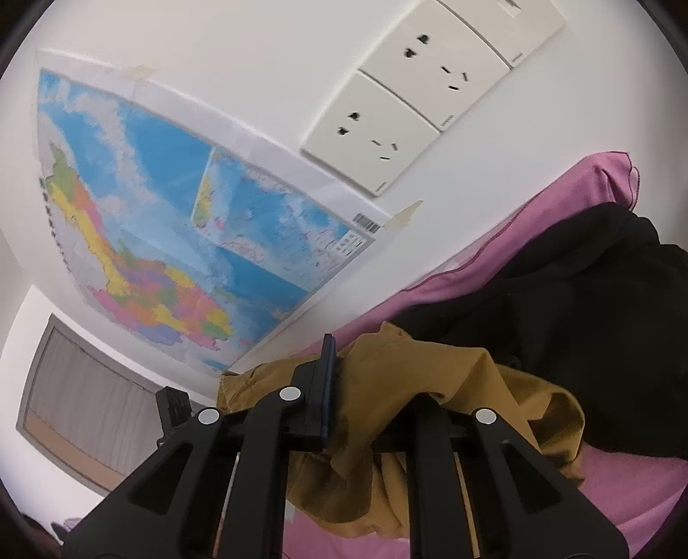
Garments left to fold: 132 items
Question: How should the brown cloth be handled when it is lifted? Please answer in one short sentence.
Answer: Grip a raised fold gently and lift slowly so that the cloth does not snag on the surrounding fabric.

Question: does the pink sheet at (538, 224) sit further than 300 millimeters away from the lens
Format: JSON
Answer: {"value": false}

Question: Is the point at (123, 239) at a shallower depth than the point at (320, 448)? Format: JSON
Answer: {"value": false}

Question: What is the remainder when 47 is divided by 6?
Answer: The remainder is 5.

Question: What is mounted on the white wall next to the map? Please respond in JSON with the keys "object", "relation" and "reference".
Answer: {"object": "electrical sockets", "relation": "next to", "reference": "map"}

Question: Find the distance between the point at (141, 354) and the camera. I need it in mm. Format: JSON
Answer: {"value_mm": 930}

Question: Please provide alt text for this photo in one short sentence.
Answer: A black gripper reaches towards a brown cloth lying on pink fabric beside a white wall with a map and sockets.

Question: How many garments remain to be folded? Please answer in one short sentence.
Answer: There are 132 items left to fold.

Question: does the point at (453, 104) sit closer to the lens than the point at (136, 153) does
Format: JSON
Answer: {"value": true}

